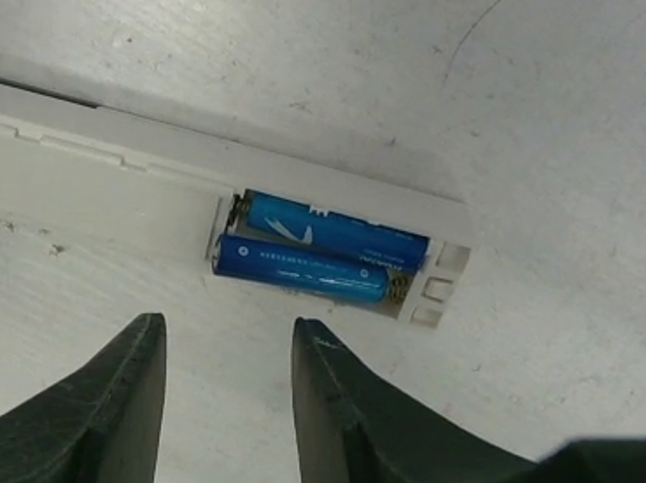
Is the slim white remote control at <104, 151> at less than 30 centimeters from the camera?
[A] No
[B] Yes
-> [B] Yes
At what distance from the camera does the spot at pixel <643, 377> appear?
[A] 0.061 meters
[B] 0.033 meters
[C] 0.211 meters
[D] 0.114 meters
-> [C] 0.211 meters
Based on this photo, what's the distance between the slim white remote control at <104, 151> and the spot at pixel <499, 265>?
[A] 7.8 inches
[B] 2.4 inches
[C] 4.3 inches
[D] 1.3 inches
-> [C] 4.3 inches
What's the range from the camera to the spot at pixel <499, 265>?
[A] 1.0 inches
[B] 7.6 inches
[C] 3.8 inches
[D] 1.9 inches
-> [B] 7.6 inches
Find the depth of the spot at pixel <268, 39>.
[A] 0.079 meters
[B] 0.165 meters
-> [B] 0.165 meters
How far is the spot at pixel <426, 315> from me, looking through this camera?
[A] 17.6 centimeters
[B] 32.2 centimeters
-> [A] 17.6 centimeters
